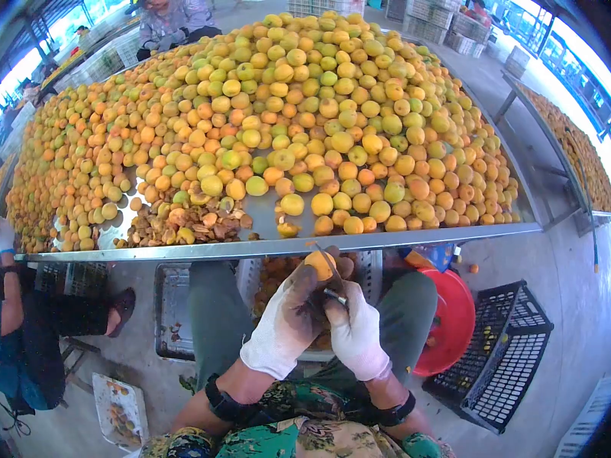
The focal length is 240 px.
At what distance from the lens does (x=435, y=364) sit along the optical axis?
0.659 m

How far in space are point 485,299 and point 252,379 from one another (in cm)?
85.5

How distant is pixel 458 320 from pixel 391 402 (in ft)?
2.118

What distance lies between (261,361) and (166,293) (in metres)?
0.748

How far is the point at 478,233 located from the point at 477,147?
0.783 ft

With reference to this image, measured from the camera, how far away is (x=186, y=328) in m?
0.752

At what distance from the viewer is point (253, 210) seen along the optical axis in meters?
0.490

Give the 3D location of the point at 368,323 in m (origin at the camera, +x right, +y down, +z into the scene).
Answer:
(0.078, 0.115, 0.264)

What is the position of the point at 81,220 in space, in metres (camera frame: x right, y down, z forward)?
(-0.631, -0.033, 0.436)

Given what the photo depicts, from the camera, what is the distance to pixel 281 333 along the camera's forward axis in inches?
9.41

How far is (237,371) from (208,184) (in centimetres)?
34.6

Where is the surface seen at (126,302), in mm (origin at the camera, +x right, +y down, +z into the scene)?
(-733, 299, 726)

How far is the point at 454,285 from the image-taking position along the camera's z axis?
0.762 m

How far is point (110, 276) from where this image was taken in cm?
72.8

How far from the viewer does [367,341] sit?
0.257 meters

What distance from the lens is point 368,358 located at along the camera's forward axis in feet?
0.821

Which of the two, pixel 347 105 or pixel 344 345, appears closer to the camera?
pixel 344 345

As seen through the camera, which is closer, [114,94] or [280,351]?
[280,351]

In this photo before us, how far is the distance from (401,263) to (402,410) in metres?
0.673

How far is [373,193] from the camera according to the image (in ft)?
1.494
